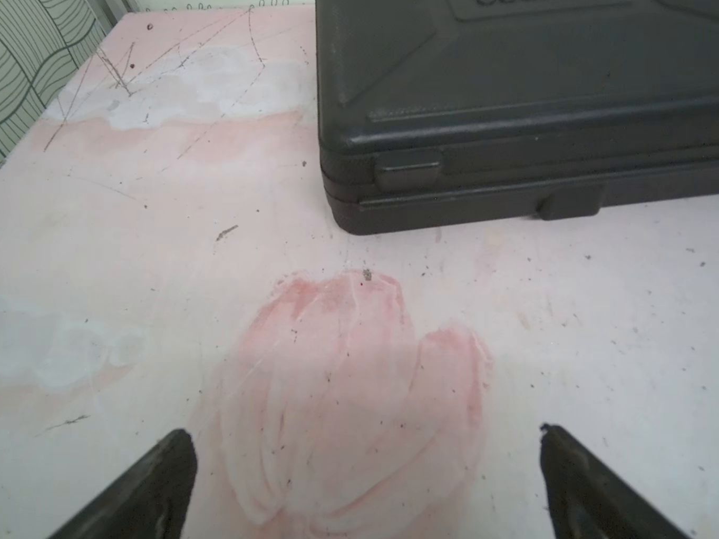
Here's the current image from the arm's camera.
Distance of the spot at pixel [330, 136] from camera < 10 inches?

yes

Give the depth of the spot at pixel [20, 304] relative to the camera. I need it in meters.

That's 0.186 meters.

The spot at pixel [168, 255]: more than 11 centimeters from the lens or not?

yes

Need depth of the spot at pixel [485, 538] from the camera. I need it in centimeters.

That's 12.2 centimeters.

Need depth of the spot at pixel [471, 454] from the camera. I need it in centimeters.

I'd estimate 13.5 centimeters.

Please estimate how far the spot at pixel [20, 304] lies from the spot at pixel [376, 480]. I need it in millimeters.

Roughly 195 millimeters in a straight line.

